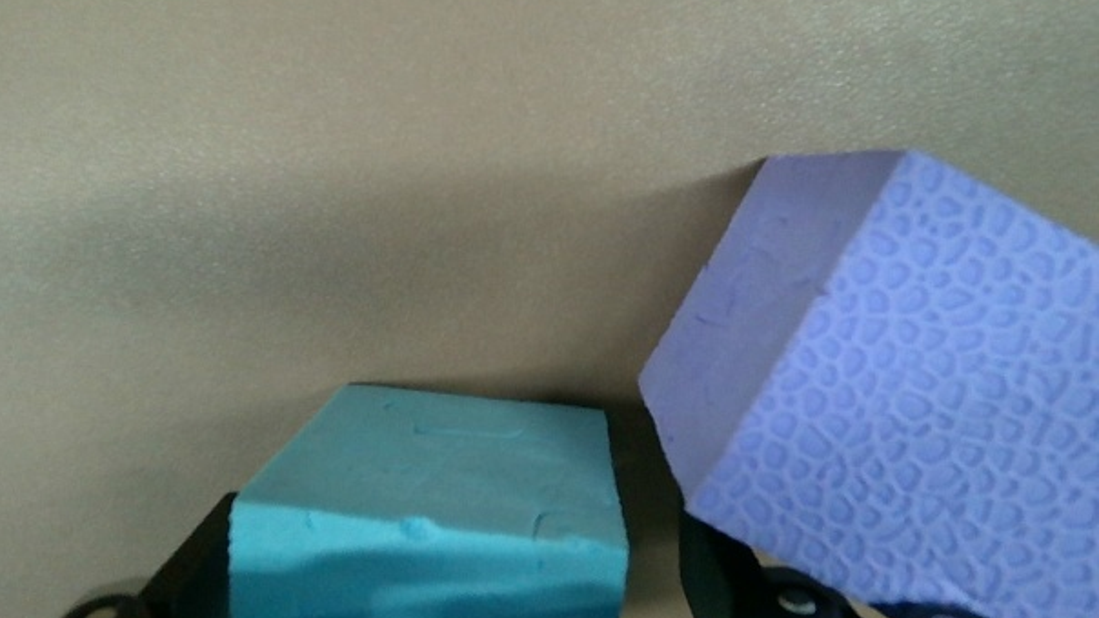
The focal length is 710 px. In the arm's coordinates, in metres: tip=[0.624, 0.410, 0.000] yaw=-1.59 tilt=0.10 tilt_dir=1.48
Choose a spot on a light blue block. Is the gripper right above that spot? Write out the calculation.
Light blue block: at (426, 548)
Spot straight below the gripper: (474, 496)
Gap right in the image ≈ 0.003 m
Gap up in the image ≈ 0.022 m, ignoring height (the point only appears below the landing spot because of the viewpoint)
Image right, in the arm's axes = (cos(yaw), sin(yaw)) = (cos(-1.59), sin(-1.59)) = (-0.019, -1.000)
Image up, in the arm's axes = (-sin(yaw), cos(yaw)) = (1.000, -0.019)
Move = gap right × image right + gap up × image up = 0.003 × (-0.019, -1.000) + 0.022 × (1.000, -0.019) = (0.022, -0.003) m
Goal = tip + move = (0.624, 0.410) + (0.022, -0.003) = (0.646, 0.407) m
Distance to move = √(0.022² + (-0.003)²) = 0.022 m
Lined up (within 0.02 m)? 0.022 ≥ 0.02, so no
